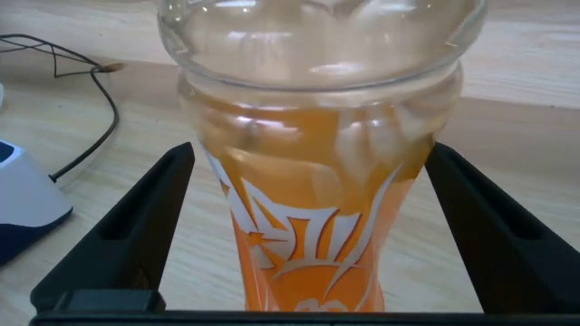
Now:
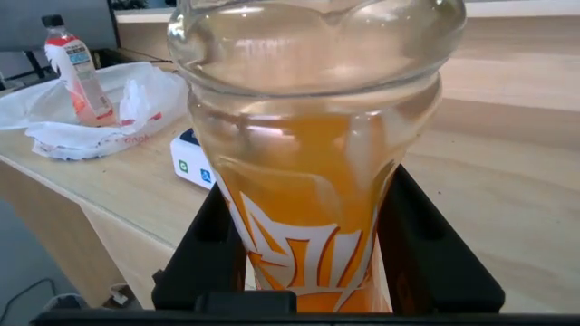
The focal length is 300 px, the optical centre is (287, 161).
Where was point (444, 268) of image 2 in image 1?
on the gripper
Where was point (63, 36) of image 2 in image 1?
out of view
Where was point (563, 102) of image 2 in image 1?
[522, 93]
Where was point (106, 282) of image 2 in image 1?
out of view
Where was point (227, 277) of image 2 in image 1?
on the gripper
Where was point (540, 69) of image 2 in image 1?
[494, 45]
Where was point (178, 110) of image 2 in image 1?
out of view
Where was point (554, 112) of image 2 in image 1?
[510, 107]
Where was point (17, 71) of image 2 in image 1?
out of view
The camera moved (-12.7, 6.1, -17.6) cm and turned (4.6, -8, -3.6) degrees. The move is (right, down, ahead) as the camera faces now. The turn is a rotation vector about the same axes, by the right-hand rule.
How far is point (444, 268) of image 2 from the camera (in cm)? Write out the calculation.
In image 1: it moves with the camera, so can't triangulate
Depth by eye ≈ 7.1 cm
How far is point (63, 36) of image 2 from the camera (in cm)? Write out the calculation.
In image 1: out of view, so can't triangulate
Depth by eye ≈ 53.7 cm
